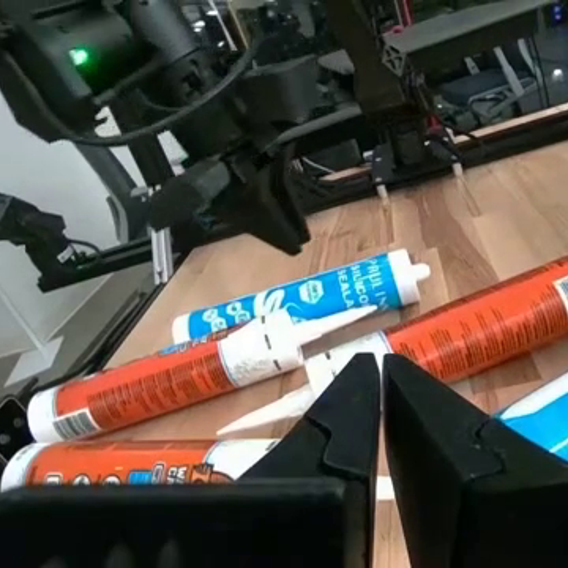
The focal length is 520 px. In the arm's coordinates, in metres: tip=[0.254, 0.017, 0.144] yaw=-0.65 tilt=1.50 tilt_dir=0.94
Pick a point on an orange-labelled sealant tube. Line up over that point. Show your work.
Orange-labelled sealant tube: pixel (70, 463)
Where the gripper would land: below the image
Offset right in the image ~ -0.236 m
Offset up in the image ~ 0.166 m
Image right, in the arm's axes = (cos(yaw), sin(yaw)) = (cos(-0.65), sin(-0.65)) = (0.796, -0.605)
Image up, in the arm's axes = (-sin(yaw), cos(yaw)) = (0.605, 0.796)
Move = offset right * image right + offset up * image up = -0.236 * (0.796, -0.605) + 0.166 * (0.605, 0.796) = (-0.087, 0.275) m
Target = tip + move = (0.254, 0.017) + (-0.087, 0.275) = (0.167, 0.292) m
Length of the move = sqrt((-0.087)**2 + 0.275**2) = 0.288 m
Lined up to begin with (within 0.02 m)? 0.288 >= 0.02, so no
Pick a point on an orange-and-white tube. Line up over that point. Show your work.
Orange-and-white tube: pixel (172, 379)
Where the gripper would land: below the image
Offset right in the image ~ -0.191 m
Offset up in the image ~ 0.248 m
Image right, in the arm's axes = (cos(yaw), sin(yaw)) = (cos(-0.65), sin(-0.65)) = (0.796, -0.605)
Image up, in the arm's axes = (-sin(yaw), cos(yaw)) = (0.605, 0.796)
Move = offset right * image right + offset up * image up = -0.191 * (0.796, -0.605) + 0.248 * (0.605, 0.796) = (-0.002, 0.313) m
Target = tip + move = (0.254, 0.017) + (-0.002, 0.313) = (0.252, 0.330) m
Length of the move = sqrt((-0.002)**2 + 0.313**2) = 0.313 m
Lined up to begin with (within 0.02 m)? 0.313 >= 0.02, so no
